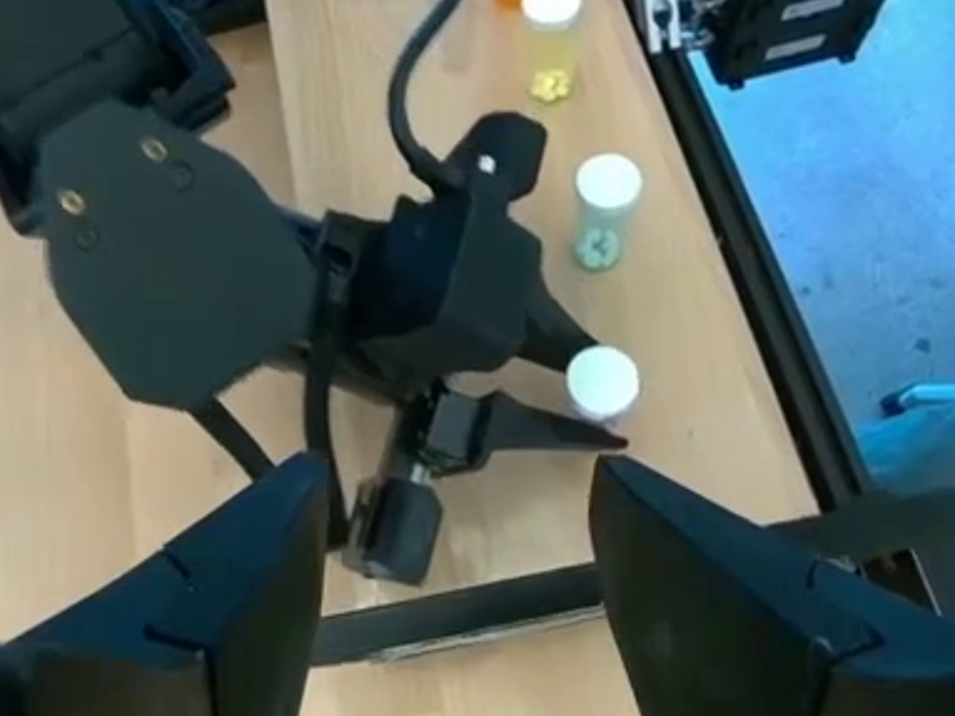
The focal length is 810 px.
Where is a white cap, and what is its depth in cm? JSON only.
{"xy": [599, 375], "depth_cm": 30.5}
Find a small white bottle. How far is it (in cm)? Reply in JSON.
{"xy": [607, 175], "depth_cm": 33.5}
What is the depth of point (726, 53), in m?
0.644
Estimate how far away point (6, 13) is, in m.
0.236
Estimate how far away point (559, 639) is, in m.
0.371
